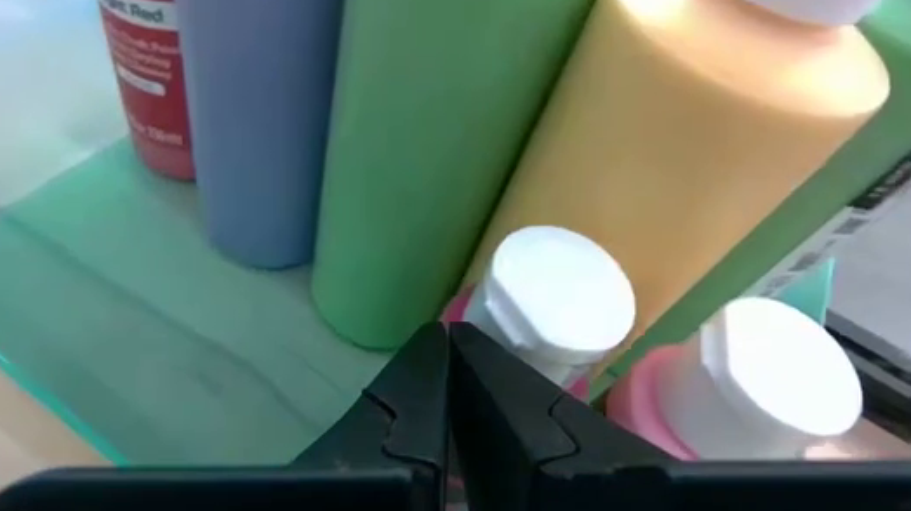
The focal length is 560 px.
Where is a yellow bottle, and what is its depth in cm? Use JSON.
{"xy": [724, 82], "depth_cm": 8.1}
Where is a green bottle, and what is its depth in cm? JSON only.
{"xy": [465, 16], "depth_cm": 9.7}
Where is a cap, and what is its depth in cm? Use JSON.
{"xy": [758, 390], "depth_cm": 9.1}
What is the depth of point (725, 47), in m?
0.082
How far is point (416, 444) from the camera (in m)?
0.061
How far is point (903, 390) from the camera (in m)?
0.205
